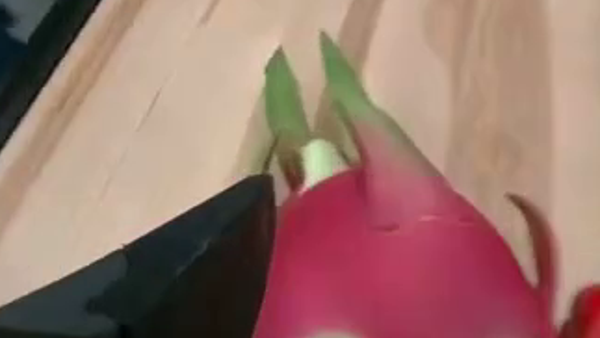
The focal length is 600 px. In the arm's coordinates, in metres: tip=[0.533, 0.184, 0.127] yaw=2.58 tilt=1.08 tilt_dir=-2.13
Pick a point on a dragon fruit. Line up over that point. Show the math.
Dragon fruit: pixel (404, 299)
Going straight down, the gripper lands at: (430, 308)
Offset right in the picture ~ -0.006 m
Offset up in the picture ~ 0.002 m
Picture right, in the arm's axes = (cos(yaw), sin(yaw)) = (cos(2.58), sin(2.58)) = (-0.846, 0.533)
Picture up, in the arm's axes = (-sin(yaw), cos(yaw)) = (-0.533, -0.846)
Move = offset right * picture right + offset up * picture up = -0.006 * (-0.846, 0.533) + 0.002 * (-0.533, -0.846) = (0.004, -0.005) m
Target = tip + move = (0.533, 0.184) + (0.004, -0.005) = (0.537, 0.179) m
Distance to move = sqrt(0.004**2 + (-0.005)**2) = 0.006 m
Lined up before moving (within 0.02 m)? 0.006 < 0.02, so yes
